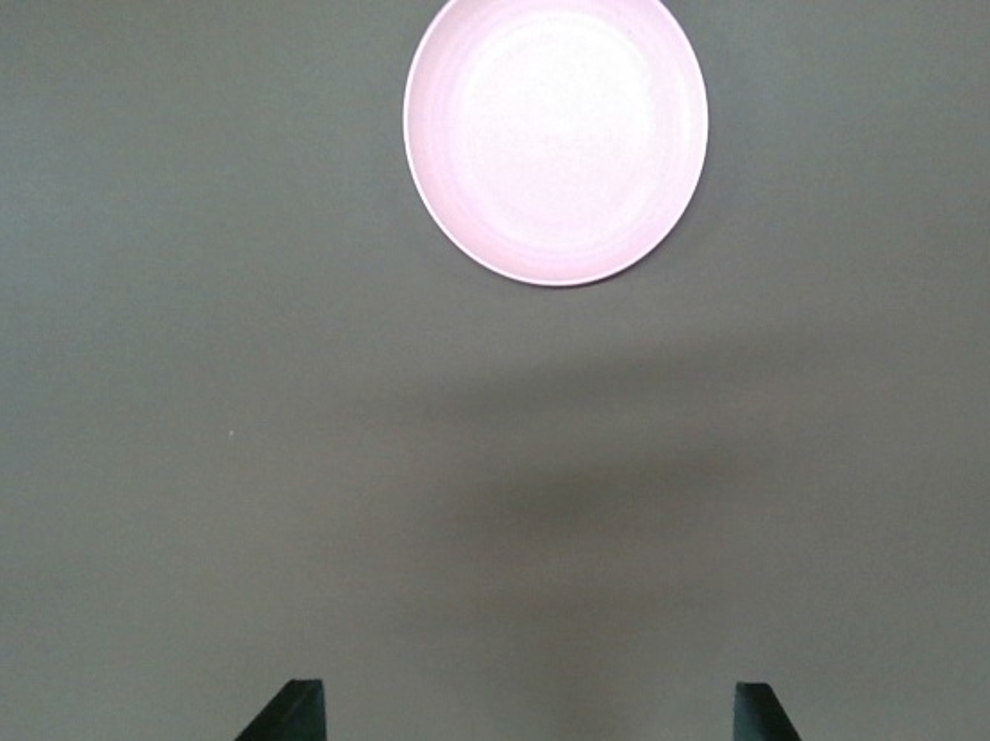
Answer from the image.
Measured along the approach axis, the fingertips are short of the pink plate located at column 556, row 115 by 32 cm.
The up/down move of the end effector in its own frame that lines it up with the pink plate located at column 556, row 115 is 25 cm up.
